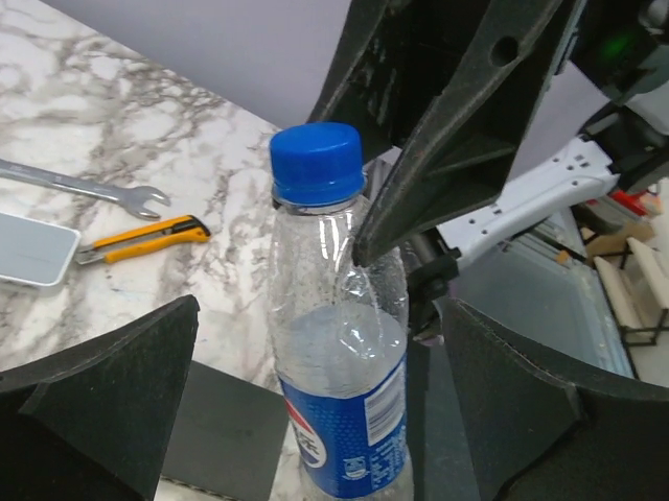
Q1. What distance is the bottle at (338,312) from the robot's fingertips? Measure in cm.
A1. 0.7 cm away.

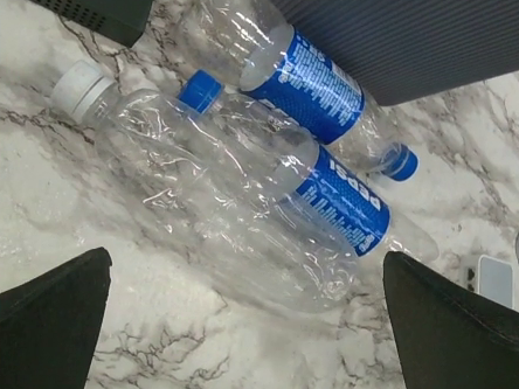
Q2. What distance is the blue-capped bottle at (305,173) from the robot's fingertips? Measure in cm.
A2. 16.5 cm away.

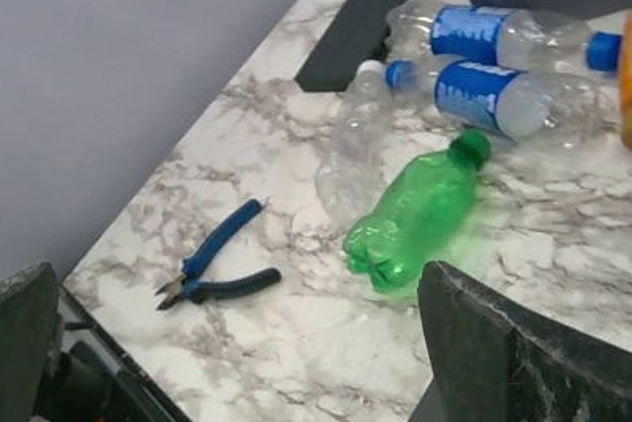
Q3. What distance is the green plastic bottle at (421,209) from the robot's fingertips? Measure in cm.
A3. 34.0 cm away.

